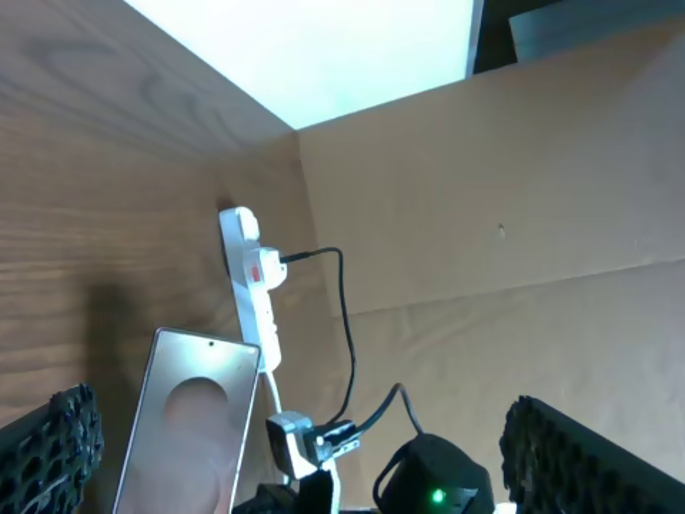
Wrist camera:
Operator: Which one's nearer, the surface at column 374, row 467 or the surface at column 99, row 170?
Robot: the surface at column 99, row 170
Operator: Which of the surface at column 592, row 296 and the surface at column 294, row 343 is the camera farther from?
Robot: the surface at column 592, row 296
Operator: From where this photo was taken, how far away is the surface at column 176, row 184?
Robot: 47.6 centimeters
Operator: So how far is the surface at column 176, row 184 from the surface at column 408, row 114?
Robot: 58.0 centimeters
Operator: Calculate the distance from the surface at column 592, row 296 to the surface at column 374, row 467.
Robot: 53.4 centimeters
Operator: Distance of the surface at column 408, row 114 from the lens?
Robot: 92.6 centimeters
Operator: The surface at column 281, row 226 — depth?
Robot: 78.0 centimeters
